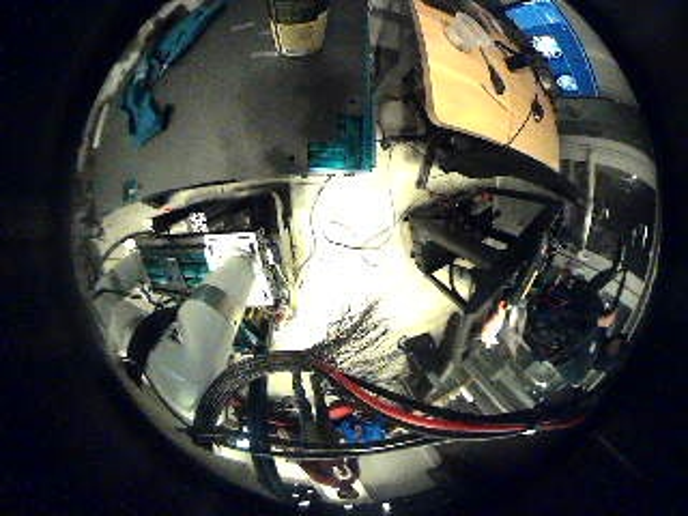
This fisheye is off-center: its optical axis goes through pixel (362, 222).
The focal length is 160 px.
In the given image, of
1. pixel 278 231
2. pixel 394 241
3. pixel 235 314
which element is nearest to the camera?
pixel 235 314

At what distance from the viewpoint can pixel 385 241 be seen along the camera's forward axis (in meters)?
1.25

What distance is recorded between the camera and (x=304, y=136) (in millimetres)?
215

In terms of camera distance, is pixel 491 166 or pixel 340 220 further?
pixel 340 220

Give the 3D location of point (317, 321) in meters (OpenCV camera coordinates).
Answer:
(-0.454, 0.911, 1.217)

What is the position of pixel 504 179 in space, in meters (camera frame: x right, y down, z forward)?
(1.564, -0.443, 1.470)

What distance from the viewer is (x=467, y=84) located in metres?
0.30

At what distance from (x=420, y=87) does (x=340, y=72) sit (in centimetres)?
118.5

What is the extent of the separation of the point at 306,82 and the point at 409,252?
134.9cm

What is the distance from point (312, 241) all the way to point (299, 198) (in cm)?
30.8

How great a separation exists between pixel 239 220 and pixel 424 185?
3.904 feet

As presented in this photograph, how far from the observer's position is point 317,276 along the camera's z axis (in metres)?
1.13

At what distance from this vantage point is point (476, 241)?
1.945 feet

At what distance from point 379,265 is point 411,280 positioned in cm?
40.7

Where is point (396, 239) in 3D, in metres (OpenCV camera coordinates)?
(0.227, 0.176, 1.279)

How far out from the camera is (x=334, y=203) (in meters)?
1.06

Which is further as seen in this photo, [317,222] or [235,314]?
[317,222]

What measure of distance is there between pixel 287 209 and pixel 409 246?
3.273ft

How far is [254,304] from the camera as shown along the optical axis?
0.31 m

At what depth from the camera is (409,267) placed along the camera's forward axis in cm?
138.9

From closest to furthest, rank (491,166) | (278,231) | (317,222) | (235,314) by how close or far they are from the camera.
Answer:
1. (235,314)
2. (491,166)
3. (278,231)
4. (317,222)

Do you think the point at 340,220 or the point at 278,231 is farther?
the point at 340,220

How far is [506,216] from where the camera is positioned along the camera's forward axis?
54.87 inches
